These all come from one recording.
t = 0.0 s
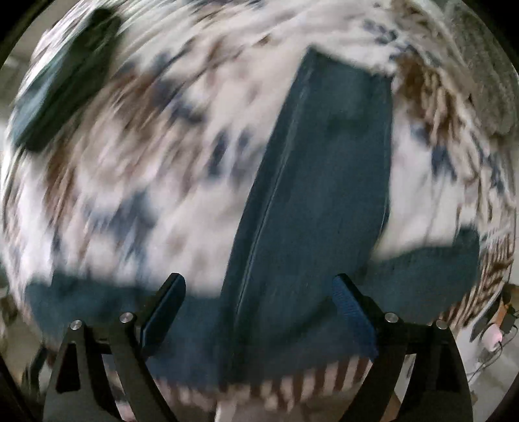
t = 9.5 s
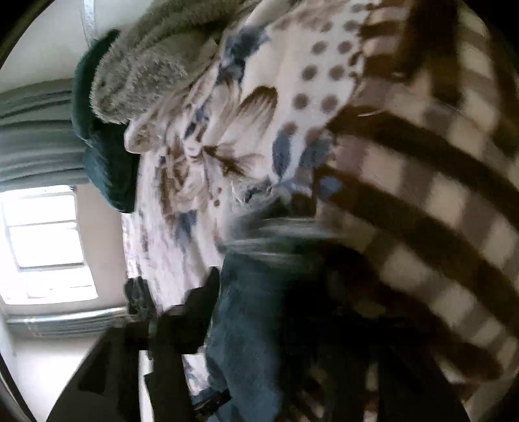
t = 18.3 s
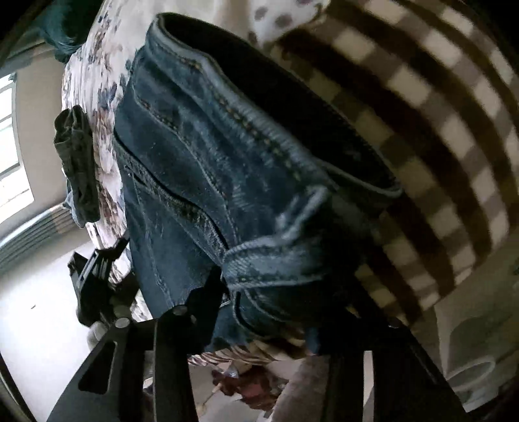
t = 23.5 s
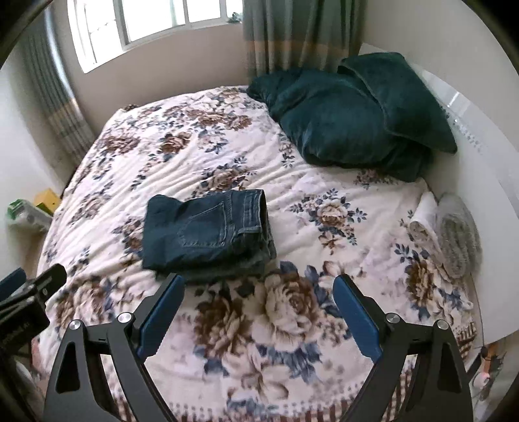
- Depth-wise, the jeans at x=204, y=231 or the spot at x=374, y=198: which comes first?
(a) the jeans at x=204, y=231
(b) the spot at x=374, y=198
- (a)
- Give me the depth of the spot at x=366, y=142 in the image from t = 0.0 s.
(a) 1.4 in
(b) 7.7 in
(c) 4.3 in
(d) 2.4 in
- (b)
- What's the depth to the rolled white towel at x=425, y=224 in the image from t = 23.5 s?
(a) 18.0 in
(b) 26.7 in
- (a)
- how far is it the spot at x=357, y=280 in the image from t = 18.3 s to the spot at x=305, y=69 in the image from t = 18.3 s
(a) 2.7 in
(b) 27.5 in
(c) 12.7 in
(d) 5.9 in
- (d)
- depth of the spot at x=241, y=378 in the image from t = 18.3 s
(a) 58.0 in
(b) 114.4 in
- (a)
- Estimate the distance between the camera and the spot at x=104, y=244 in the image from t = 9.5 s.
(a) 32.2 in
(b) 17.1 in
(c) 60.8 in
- (c)
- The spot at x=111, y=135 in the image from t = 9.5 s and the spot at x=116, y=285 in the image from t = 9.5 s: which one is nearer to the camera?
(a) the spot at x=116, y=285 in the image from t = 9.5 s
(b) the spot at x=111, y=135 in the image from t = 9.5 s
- (b)
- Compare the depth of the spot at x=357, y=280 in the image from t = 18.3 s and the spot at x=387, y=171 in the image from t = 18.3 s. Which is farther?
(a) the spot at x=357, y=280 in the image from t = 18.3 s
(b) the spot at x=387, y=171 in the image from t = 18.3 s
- (a)
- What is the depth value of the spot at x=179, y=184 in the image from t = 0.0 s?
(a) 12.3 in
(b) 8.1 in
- (b)
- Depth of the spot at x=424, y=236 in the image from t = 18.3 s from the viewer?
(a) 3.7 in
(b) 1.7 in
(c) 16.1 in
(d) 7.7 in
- (a)
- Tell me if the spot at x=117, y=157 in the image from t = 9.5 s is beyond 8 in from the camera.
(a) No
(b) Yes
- (b)
